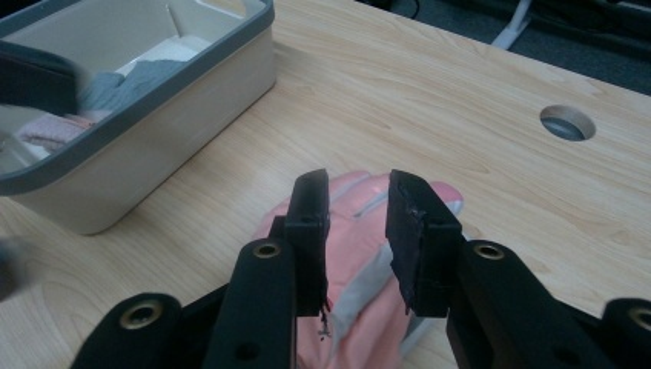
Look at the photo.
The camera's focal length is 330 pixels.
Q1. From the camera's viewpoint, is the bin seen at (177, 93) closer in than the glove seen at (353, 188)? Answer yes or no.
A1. No

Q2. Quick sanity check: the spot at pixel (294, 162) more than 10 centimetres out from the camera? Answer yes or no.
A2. Yes

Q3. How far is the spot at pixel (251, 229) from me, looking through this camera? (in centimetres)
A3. The depth is 26.7 centimetres.

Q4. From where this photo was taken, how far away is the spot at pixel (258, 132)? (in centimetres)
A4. It's roughly 32.8 centimetres from the lens.

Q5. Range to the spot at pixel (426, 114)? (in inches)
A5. Around 13.2 inches.

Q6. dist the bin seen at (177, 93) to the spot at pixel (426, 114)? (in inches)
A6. approx 9.0 inches

